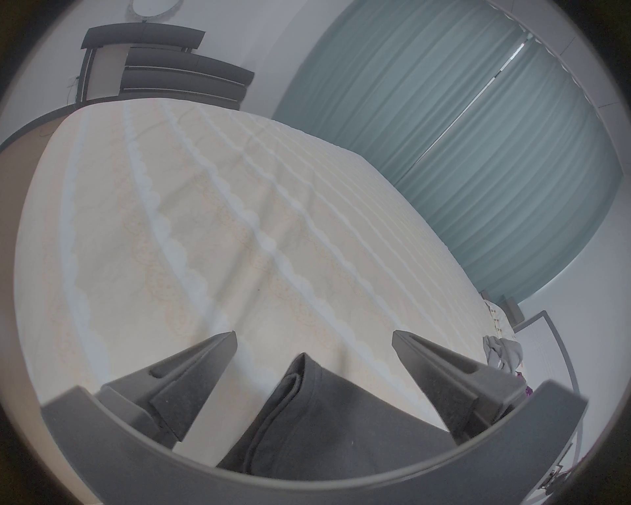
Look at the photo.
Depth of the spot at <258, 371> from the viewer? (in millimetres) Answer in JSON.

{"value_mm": 91}

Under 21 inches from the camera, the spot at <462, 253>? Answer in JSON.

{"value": false}

